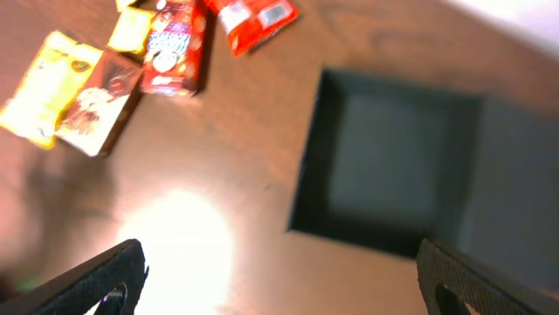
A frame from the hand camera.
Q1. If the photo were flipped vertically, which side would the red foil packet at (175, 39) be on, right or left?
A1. left

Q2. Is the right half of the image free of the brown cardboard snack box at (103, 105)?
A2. yes

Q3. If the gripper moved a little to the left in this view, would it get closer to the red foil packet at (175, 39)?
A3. yes

